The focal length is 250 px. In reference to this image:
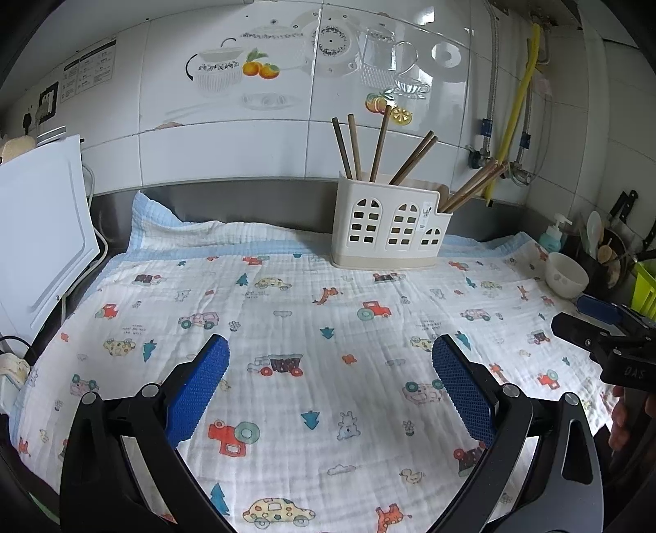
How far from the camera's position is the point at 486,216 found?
1.815ft

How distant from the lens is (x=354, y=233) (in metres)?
0.377

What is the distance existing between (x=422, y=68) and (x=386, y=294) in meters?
0.446

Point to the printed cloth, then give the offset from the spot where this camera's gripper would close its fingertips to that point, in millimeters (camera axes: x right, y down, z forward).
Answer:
(312, 328), offset (-21, 38, 155)

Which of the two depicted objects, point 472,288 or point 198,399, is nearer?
point 198,399

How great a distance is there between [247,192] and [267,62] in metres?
0.245

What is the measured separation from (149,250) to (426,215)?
1.621ft

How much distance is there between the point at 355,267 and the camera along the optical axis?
40.6 cm

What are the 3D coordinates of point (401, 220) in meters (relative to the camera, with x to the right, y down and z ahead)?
(0.107, -0.068, 0.368)

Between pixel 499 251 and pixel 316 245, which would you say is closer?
pixel 316 245

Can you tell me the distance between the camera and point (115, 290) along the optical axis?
28.2 centimetres

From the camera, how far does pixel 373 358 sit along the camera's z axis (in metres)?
0.256

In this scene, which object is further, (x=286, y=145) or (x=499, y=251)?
(x=499, y=251)

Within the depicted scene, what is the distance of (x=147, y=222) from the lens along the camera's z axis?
369 millimetres

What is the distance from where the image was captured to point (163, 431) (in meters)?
0.047

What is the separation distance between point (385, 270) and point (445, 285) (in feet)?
0.343

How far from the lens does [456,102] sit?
41.3 cm

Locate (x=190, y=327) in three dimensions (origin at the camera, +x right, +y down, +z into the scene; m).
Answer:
(-0.164, 0.073, 0.259)
